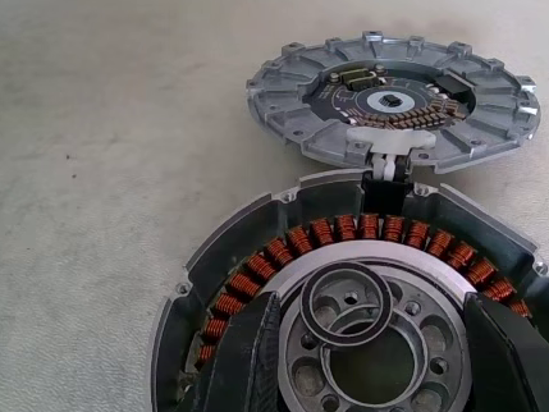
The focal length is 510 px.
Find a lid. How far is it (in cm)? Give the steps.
Position in the image: (389, 104)
Edges: (248, 89), (538, 123)
Apparent size = √((538 − 248)² + (123 − 89)²) = 292 px
Actual size ≈ 8.5 cm
Depth = focal length × actual size / apparent size = 510 × 8.5 / 292 = 14.8 cm
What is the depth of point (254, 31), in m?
0.202
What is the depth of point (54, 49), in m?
0.193
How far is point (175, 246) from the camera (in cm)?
14.6
